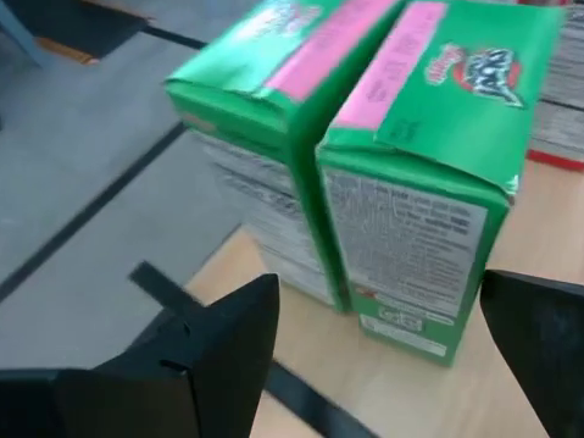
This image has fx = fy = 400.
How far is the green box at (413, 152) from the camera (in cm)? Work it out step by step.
Actual size ≈ 4.0 cm
Edge pixels: (333, 122), (515, 191)
Apparent size = √((515 - 333)² + (191 - 122)²) = 195 px
Distance from the camera = focal length × actual size / apparent size = 400 × 4.0 / 195 = 8.2 cm
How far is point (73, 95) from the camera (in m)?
2.08
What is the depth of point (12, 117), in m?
2.04
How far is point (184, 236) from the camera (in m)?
1.47
